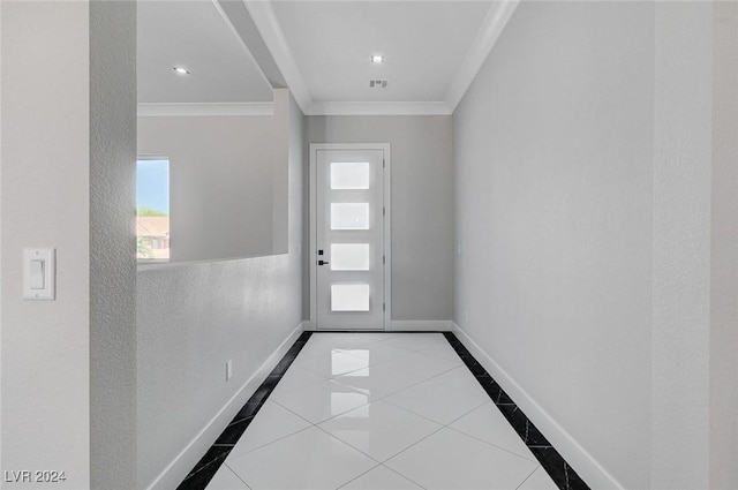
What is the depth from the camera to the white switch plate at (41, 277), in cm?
80.1
